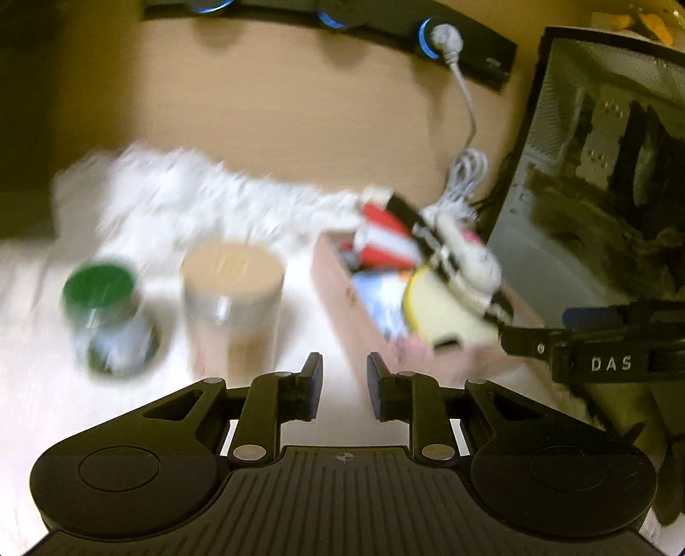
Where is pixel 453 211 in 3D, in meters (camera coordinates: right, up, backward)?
(0.156, 0.102, -0.429)

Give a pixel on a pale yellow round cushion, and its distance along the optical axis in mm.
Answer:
(437, 308), 291 mm

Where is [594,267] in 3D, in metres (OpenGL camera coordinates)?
(0.322, 0.019, -0.317)

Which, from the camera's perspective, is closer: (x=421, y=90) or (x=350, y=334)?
(x=350, y=334)

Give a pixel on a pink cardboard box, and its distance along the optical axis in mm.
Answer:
[338,282], 317 mm

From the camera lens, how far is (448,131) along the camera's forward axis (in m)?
0.410

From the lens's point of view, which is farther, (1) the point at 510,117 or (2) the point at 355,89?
(1) the point at 510,117

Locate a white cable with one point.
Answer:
(469, 111)

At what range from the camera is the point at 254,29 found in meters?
0.268

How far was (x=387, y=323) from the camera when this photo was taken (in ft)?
0.960

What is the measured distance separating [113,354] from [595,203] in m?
0.523

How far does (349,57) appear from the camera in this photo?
31.8cm

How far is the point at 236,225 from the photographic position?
345 millimetres

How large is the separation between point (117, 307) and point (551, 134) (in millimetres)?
549

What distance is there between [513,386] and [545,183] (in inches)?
11.45

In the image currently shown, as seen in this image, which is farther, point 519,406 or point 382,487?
point 519,406

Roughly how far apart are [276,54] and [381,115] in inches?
6.17

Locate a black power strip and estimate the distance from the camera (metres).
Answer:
(470, 46), 0.320 metres

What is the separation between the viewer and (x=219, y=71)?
285 mm

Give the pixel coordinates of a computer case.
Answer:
[599,149]

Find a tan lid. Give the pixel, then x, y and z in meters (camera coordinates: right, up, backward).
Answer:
[233,267], at (-0.074, 0.010, -0.205)

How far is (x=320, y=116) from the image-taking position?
13.94 inches

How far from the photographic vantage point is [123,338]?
0.191m
